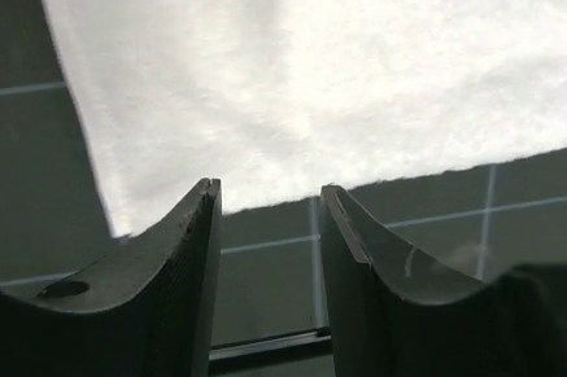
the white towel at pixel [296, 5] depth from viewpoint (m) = 0.218
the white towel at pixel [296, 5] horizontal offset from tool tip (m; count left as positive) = -0.011
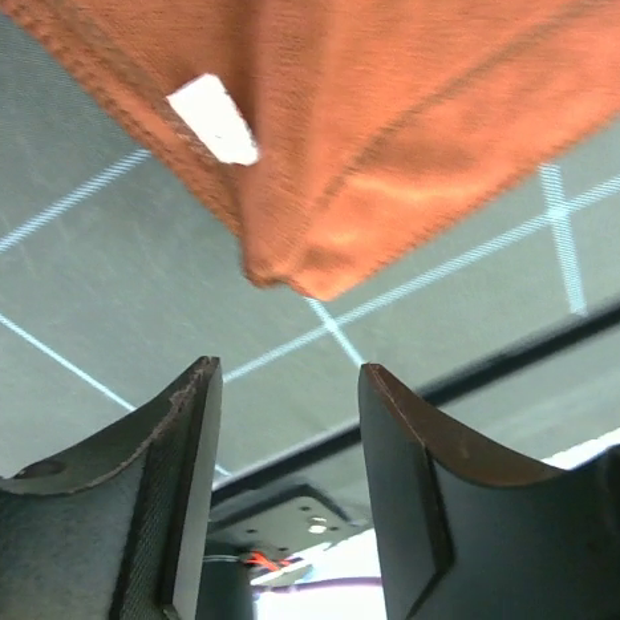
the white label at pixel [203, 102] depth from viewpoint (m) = 0.142
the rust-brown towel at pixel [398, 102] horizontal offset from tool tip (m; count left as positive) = -0.035
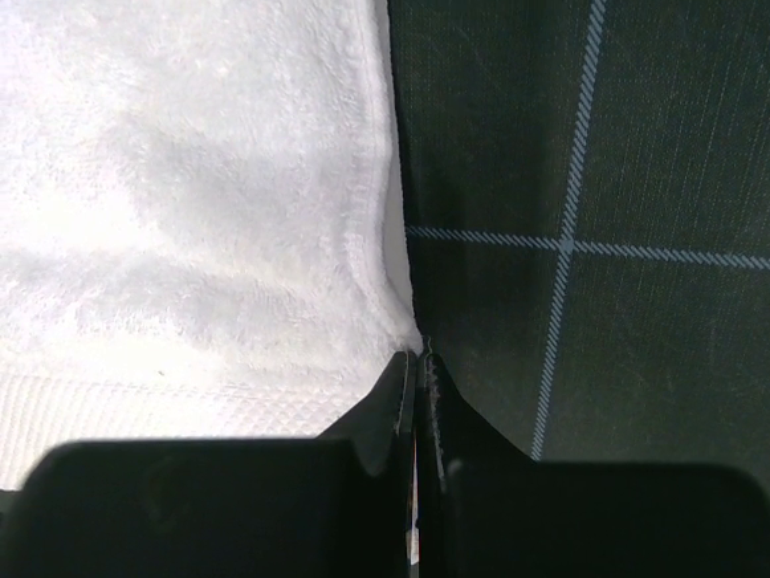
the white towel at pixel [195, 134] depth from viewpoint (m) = 0.137
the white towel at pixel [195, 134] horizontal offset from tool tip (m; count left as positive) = 0.059
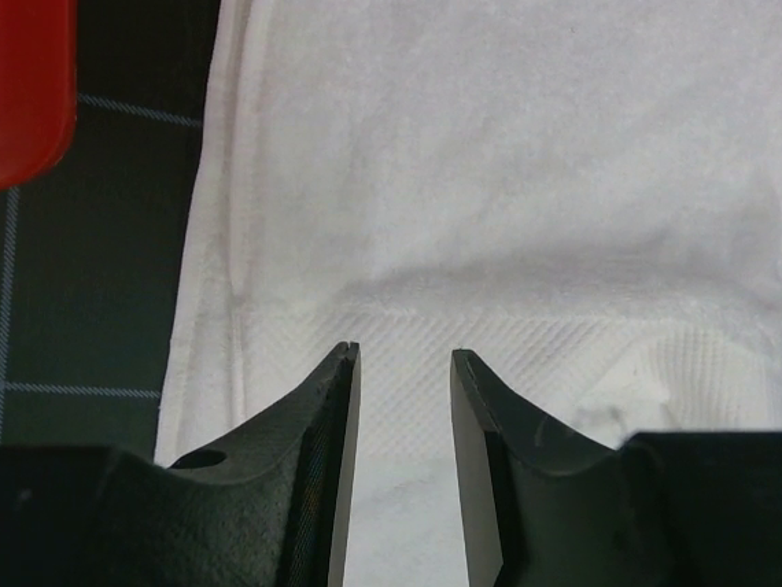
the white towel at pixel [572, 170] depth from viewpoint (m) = 0.254
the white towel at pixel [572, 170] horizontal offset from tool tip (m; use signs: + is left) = -0.078
